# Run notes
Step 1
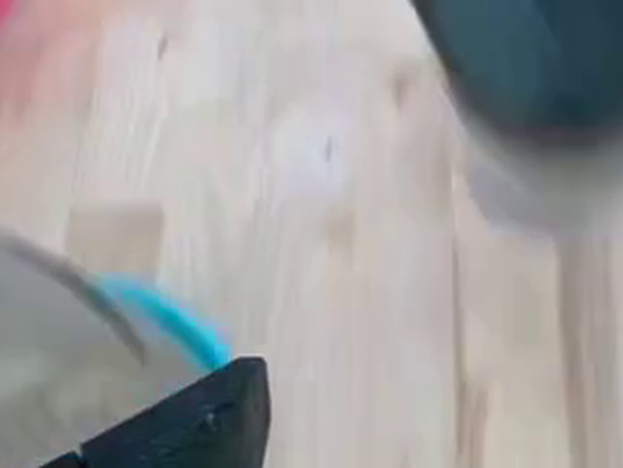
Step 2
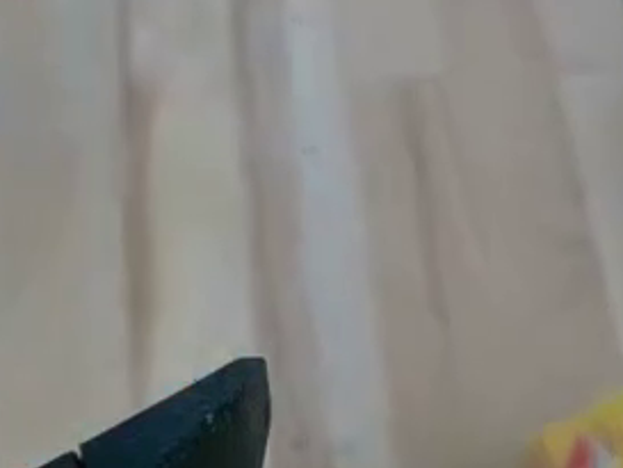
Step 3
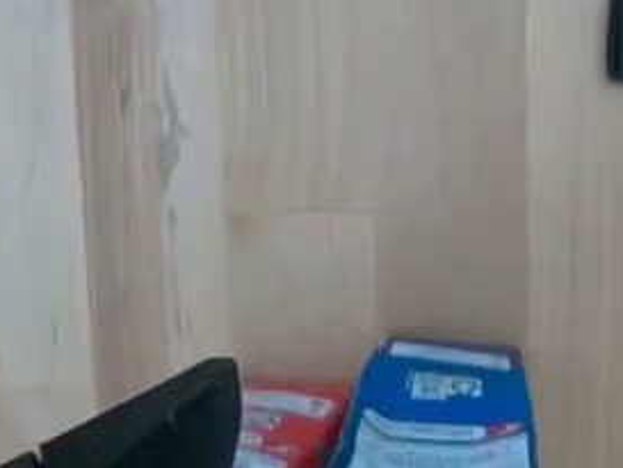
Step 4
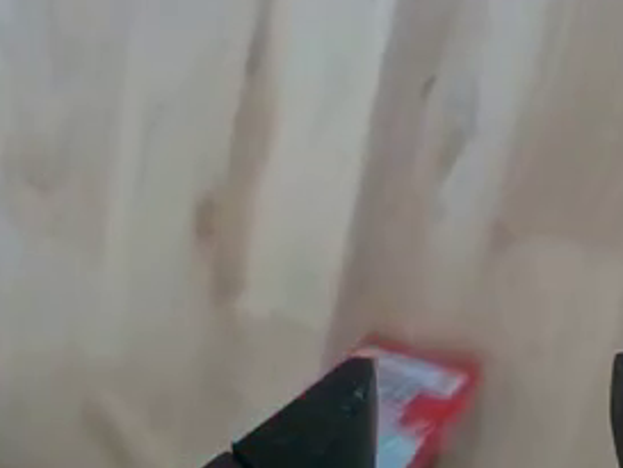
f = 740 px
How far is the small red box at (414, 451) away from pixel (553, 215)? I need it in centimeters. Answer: 8.5
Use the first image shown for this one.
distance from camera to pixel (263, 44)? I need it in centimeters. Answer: 40.1
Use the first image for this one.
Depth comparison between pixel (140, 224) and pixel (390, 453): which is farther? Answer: pixel (140, 224)
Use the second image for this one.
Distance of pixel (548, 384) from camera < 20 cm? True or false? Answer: false
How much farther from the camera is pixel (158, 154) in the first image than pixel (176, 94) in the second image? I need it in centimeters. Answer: 6.0
